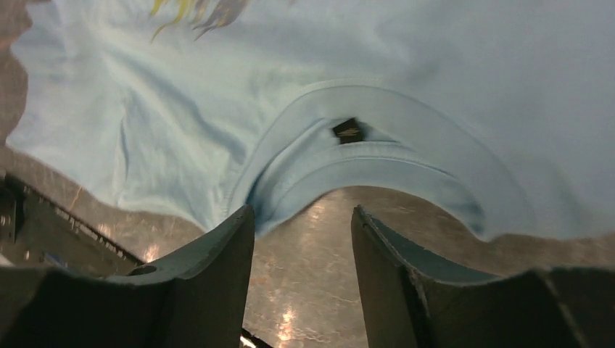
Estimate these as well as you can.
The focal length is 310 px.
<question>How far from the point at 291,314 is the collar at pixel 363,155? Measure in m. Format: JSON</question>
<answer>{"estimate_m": 0.125}</answer>
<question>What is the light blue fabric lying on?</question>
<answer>A brown surface</answer>
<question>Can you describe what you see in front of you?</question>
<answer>A light blue garment that looks like a T-shirt is spread over a brown surface, with its neckline towards me and a small dark label inside it. There is some yellow print near the top edge of the view. My two dark gripper fingers reach in from the bottom.</answer>
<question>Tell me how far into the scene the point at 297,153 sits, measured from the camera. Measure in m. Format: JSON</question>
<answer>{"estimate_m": 0.204}</answer>
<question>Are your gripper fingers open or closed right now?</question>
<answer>Open</answer>
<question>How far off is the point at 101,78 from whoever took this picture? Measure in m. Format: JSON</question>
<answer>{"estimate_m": 0.290}</answer>
